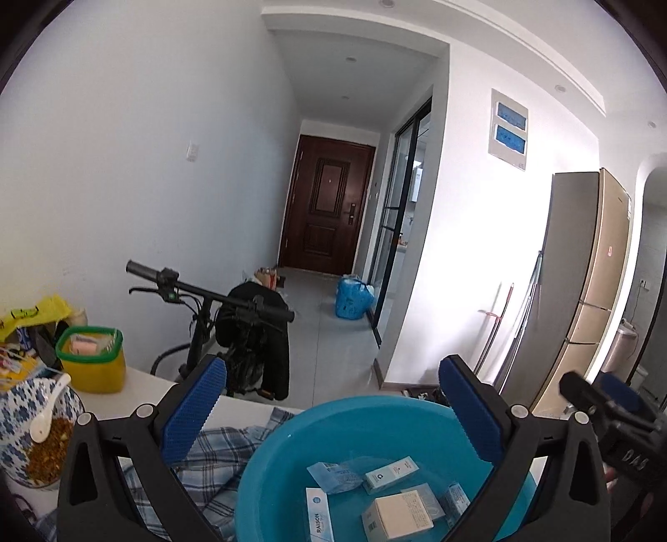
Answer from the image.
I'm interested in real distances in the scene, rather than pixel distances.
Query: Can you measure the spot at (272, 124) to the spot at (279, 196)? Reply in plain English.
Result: Somewhere around 1.20 m.
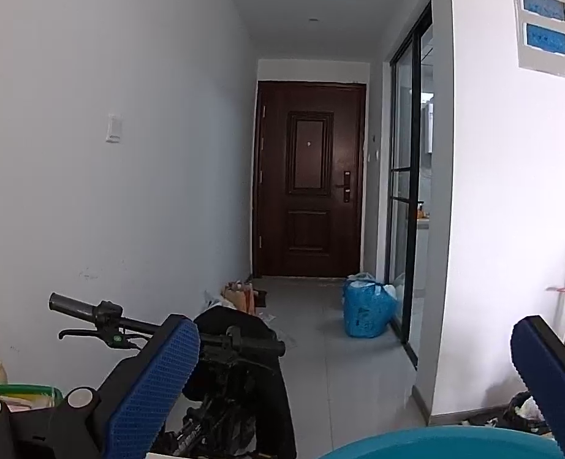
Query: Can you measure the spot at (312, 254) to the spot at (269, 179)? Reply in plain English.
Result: Somewhere around 0.95 m.
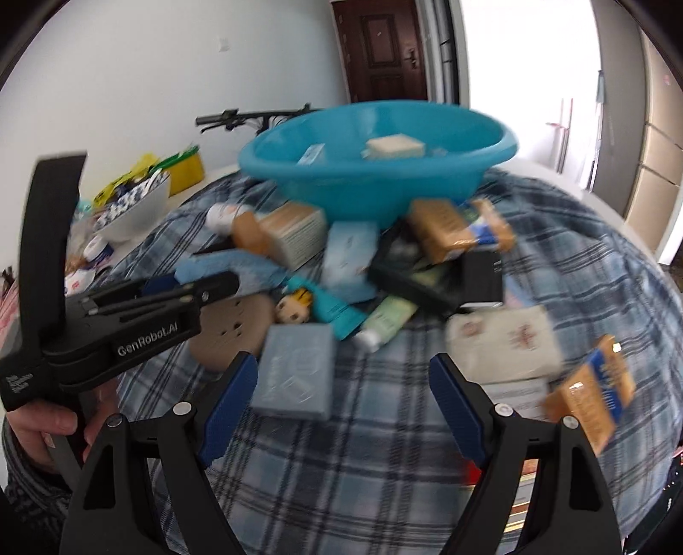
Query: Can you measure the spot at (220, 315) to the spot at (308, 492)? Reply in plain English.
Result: Somewhere around 0.15 m.
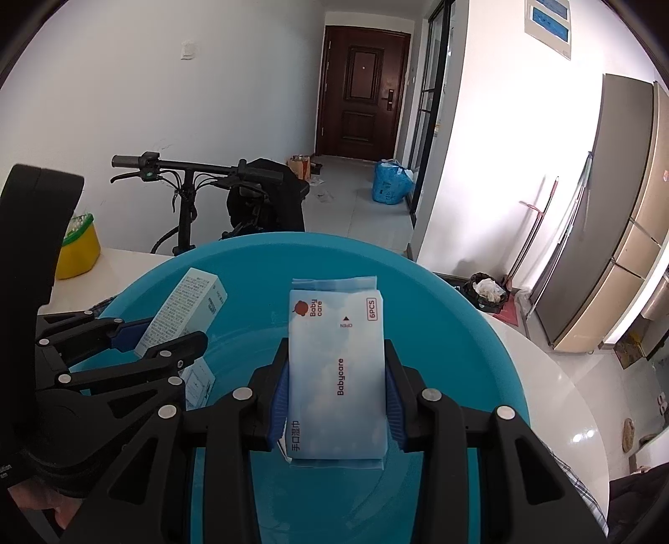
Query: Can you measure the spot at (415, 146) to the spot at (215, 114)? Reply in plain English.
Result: Somewhere around 2.09 m.
